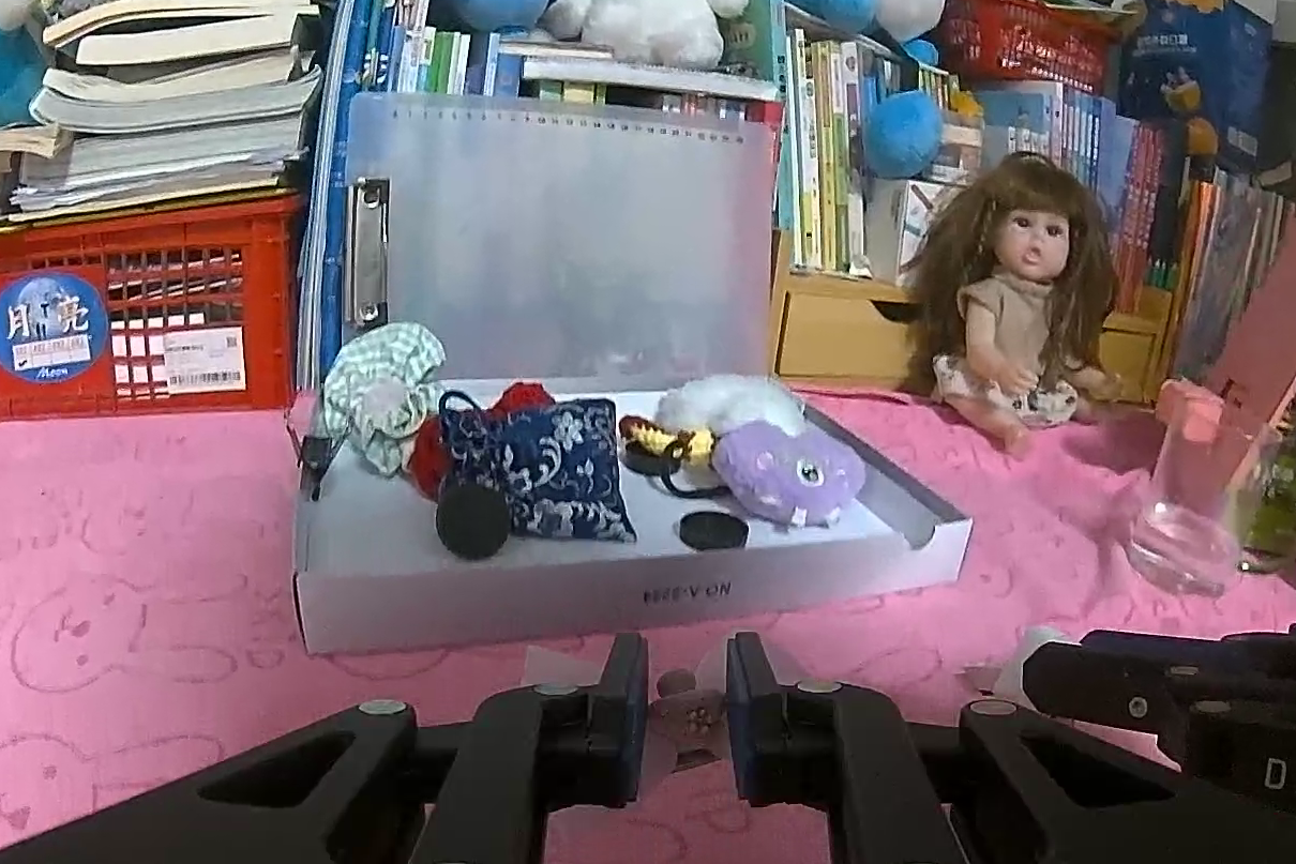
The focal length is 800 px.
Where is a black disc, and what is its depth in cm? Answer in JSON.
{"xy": [471, 516], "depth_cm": 34.8}
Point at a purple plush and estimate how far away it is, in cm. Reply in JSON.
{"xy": [781, 478], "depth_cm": 40.2}
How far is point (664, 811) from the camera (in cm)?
23.0
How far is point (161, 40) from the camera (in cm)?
37.2
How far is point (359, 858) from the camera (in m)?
0.068
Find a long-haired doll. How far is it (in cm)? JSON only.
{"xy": [1013, 270], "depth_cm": 62.3}
